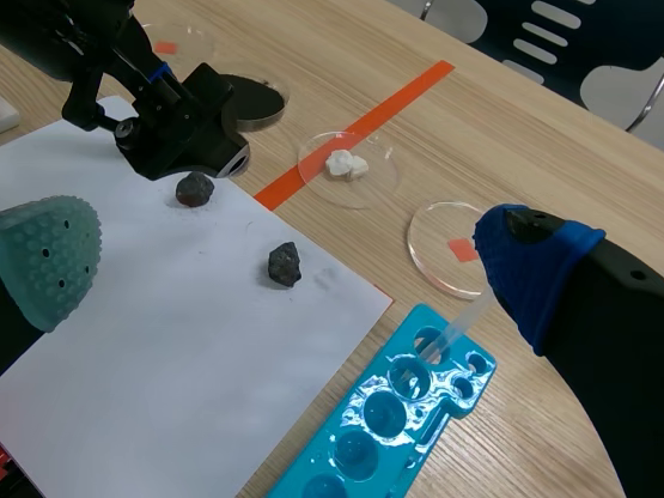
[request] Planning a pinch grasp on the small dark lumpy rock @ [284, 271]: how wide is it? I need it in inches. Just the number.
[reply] 0.8
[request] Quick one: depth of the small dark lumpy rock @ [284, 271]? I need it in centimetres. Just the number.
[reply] 31.5
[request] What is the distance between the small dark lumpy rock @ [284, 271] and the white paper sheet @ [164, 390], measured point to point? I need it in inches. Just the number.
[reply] 4.0
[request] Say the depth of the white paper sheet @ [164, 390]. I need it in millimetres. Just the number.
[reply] 265
